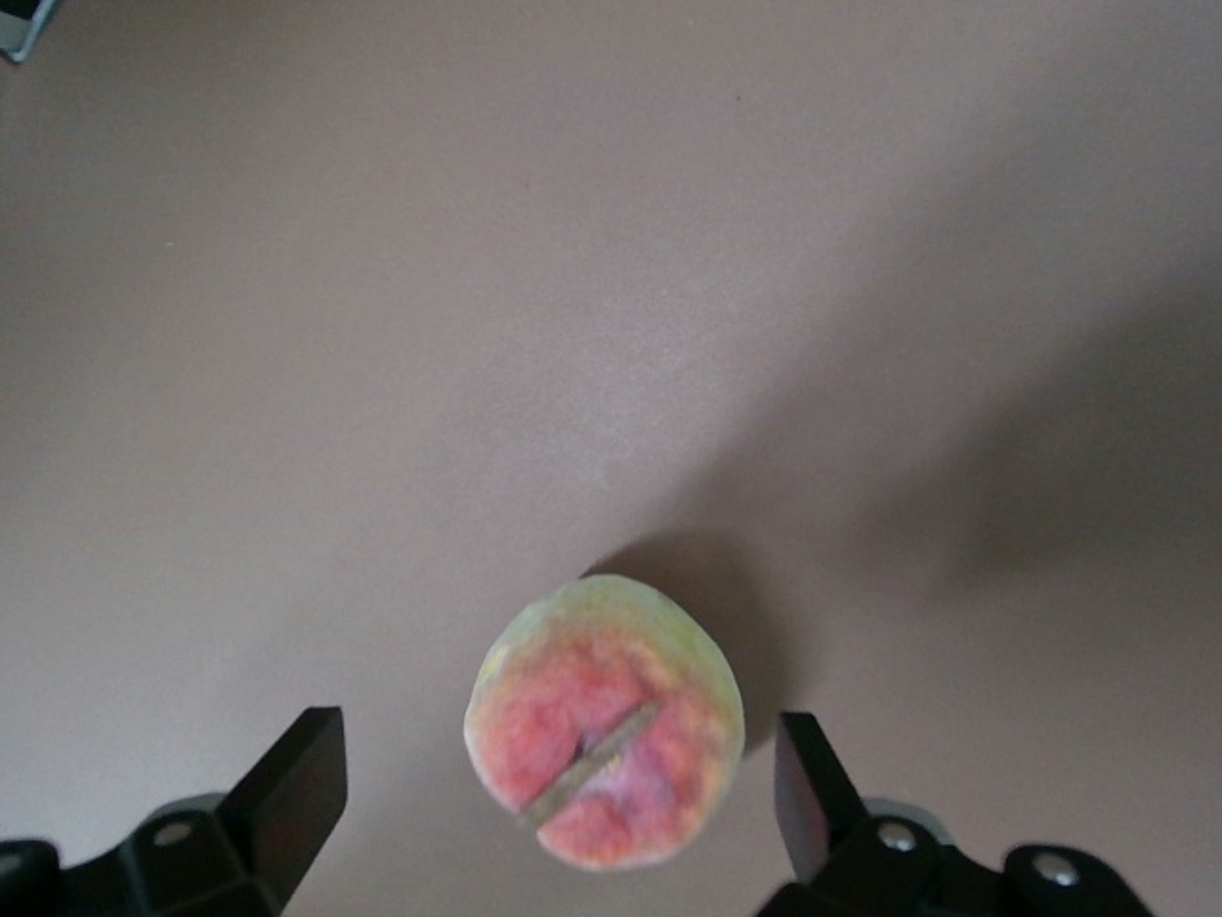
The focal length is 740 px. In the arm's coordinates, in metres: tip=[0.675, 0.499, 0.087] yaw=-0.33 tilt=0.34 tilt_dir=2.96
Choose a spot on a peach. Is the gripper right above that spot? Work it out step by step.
Peach: at (604, 715)
Spot straight below the gripper: (610, 673)
Error right in the image: about -0.001 m
Error up in the image: about -0.011 m
Image right, in the arm's axes = (cos(yaw), sin(yaw)) = (cos(-0.33), sin(-0.33)) = (0.946, -0.324)
Image up, in the arm's axes = (-sin(yaw), cos(yaw)) = (0.324, 0.946)
Move = error right * image right + error up * image up = -0.001 * (0.946, -0.324) + (-0.011) * (0.324, 0.946) = (-0.005, -0.010) m
New position = tip + move = (0.675, 0.499) + (-0.005, -0.010) = (0.670, 0.489) m
Distance to move = sqrt((-0.005)^2 + (-0.010)^2) = 0.011 m
Lined up (within 0.02 m)? 0.011 < 0.02, so yes
